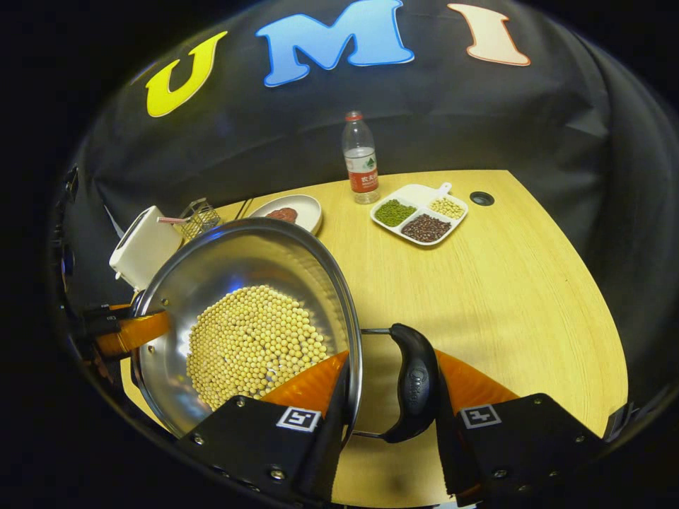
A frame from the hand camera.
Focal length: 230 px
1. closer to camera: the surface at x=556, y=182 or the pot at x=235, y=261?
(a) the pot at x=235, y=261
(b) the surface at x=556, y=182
a
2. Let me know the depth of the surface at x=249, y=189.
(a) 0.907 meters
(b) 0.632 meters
b
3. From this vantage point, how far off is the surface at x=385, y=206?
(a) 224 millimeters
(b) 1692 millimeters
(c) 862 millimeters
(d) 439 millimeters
d
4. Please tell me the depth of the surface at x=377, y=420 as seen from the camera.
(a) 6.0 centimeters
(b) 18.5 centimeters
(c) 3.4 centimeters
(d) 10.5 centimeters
b
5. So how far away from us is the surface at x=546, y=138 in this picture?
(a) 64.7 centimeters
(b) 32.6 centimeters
b
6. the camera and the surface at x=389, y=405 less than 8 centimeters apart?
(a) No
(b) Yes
a
